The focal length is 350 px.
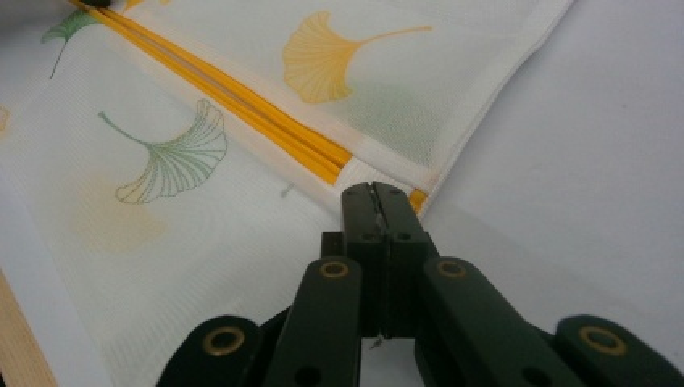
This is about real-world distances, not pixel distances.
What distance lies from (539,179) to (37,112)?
236 millimetres

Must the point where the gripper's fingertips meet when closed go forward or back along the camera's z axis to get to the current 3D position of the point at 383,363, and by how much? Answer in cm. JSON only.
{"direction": "back", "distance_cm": 1.7}

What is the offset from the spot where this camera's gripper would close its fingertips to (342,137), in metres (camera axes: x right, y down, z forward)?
(-0.008, -0.026, 0.014)

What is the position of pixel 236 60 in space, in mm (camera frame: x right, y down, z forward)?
(-48, -61, 160)

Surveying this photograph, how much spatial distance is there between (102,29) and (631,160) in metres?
0.26

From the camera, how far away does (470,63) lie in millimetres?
127

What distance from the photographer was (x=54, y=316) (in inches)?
5.18

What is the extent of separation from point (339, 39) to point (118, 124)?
0.359 feet

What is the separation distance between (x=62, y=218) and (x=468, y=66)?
0.582 feet

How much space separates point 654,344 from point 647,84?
7.9 centimetres

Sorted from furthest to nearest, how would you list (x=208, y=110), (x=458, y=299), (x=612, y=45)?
(x=208, y=110)
(x=612, y=45)
(x=458, y=299)

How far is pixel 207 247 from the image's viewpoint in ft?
0.41

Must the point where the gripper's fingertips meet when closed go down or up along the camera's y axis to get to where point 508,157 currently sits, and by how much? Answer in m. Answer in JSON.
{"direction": "up", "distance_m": 0.018}

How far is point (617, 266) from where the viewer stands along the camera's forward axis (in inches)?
3.65

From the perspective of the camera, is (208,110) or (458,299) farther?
(208,110)

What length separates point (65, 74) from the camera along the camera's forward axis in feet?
0.62

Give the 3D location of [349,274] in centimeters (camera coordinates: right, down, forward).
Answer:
(0.2, 1.6, 6.8)

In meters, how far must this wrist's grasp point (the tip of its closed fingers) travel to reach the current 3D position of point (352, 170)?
0.02

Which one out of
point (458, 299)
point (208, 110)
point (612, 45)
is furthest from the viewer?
point (208, 110)

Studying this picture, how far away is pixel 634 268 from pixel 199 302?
0.13 meters

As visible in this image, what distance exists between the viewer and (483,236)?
10.4cm

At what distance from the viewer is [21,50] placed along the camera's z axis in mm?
210

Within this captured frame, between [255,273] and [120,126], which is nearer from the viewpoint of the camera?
[255,273]

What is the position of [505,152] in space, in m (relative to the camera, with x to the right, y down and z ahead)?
(0.053, -0.013, 0.112)

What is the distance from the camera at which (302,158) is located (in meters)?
0.13

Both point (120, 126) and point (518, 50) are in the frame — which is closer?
point (518, 50)

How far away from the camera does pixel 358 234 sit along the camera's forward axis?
7.7cm
